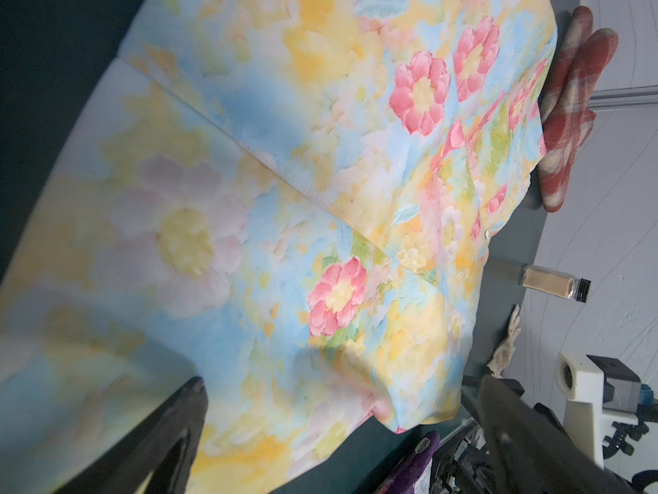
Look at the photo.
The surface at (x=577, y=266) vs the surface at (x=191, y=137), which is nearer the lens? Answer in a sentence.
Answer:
The surface at (x=191, y=137) is nearer.
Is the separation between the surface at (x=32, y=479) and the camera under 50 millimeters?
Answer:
No.
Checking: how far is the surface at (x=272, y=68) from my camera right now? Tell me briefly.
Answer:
102 millimeters.
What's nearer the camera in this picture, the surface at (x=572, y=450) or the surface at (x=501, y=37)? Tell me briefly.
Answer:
Going with the surface at (x=572, y=450).
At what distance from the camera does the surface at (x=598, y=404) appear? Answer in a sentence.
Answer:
The depth is 225 millimeters.
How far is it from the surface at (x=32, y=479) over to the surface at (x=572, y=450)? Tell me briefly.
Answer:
About 151 millimeters, straight-line.
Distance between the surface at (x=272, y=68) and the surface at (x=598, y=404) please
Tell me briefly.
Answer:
Close to 333 millimeters.
